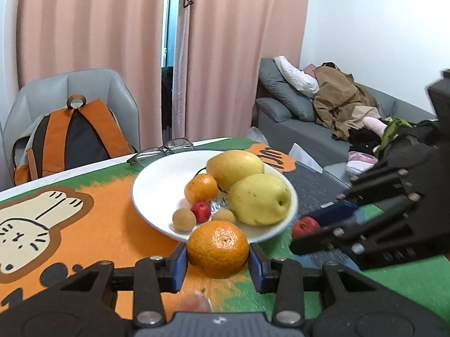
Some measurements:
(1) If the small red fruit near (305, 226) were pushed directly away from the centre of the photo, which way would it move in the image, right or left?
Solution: Right
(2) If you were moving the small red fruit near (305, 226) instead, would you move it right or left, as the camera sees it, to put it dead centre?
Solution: Left
